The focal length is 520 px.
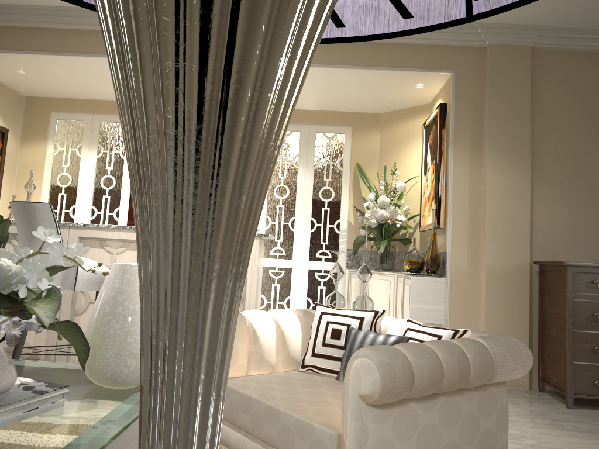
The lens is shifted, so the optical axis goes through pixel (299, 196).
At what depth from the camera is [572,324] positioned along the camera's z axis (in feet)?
9.55

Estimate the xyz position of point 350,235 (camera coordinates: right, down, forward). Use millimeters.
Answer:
(448, 343, 4531)

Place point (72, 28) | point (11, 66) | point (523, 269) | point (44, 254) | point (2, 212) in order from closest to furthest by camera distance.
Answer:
point (44, 254), point (523, 269), point (72, 28), point (11, 66), point (2, 212)

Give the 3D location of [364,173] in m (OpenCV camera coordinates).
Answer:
(0.56, -0.20, 4.51)

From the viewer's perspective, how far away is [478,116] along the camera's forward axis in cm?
352

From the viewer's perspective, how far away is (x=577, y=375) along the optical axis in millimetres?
2890

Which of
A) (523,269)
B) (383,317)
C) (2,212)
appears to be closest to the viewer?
(383,317)

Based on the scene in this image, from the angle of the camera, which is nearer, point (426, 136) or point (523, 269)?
point (523, 269)

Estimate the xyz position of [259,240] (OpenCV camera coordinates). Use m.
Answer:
(-0.24, 0.26, 3.05)

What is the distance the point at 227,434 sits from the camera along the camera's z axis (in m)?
1.58

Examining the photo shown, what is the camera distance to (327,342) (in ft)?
5.83

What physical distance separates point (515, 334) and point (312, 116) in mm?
2457

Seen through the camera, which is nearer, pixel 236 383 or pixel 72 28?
pixel 236 383

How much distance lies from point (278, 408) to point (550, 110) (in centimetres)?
298

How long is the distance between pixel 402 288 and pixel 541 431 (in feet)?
4.79

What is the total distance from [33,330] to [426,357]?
2.99ft

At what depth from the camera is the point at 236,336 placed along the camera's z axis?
1715 mm

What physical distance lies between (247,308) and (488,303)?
155 cm

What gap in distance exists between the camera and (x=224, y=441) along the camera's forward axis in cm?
159

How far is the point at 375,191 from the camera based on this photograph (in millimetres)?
4329

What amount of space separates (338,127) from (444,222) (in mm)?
1489

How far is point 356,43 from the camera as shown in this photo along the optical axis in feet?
11.8
